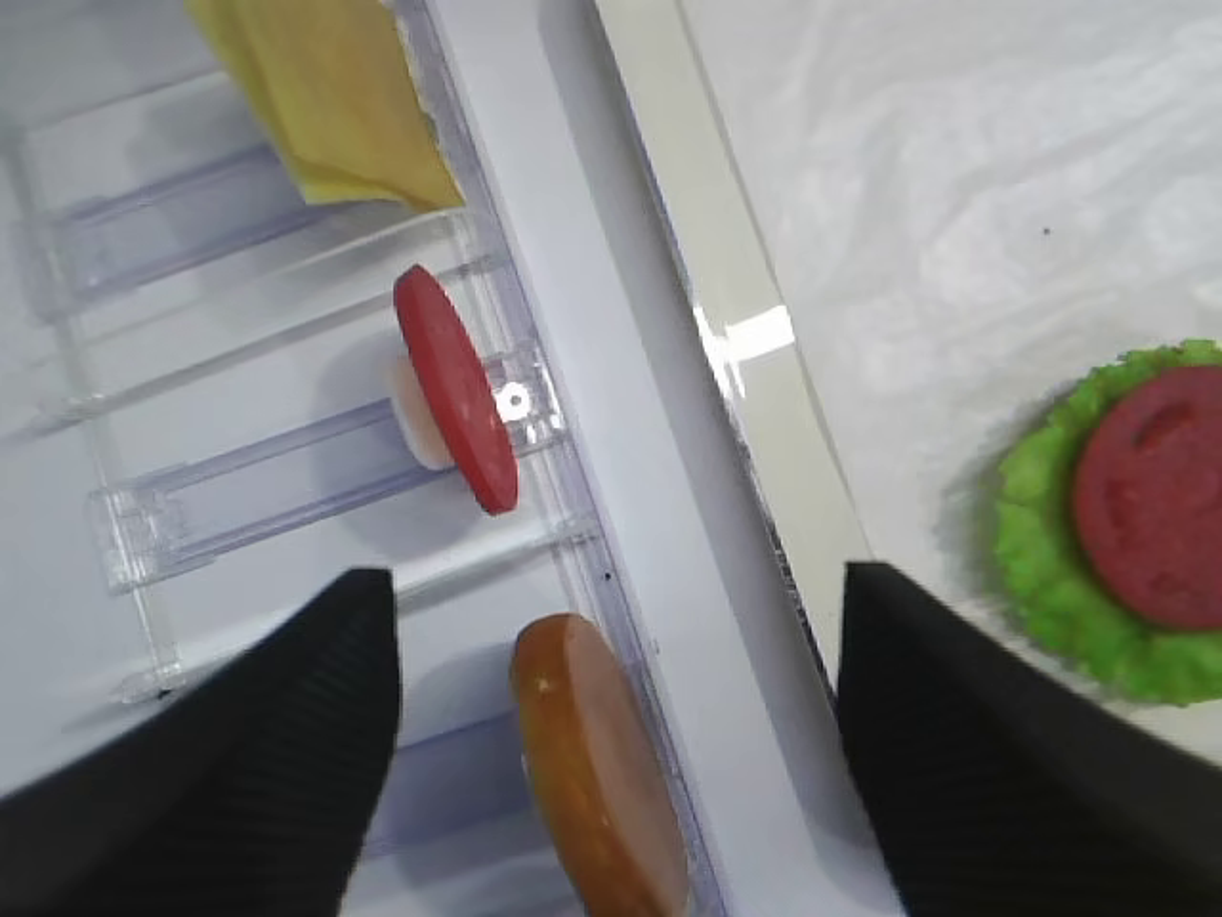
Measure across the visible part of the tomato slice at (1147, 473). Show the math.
Actual size ≈ 7.4 cm
Edge pixels: (1147, 384), (1147, 618)
Size in pixels = 618 − 384 = 234 px
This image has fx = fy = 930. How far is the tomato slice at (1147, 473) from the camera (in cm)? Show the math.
Distance = focal length × actual size / size in pixels = 930 × 7.4 / 234 = 29.4 cm
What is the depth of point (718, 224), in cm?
34.4
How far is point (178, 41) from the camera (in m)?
0.367
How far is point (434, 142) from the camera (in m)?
0.348
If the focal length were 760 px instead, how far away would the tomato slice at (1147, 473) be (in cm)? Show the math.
Distance = focal length × actual size / size in pixels = 760 × 7.4 / 234 = 24.0 cm
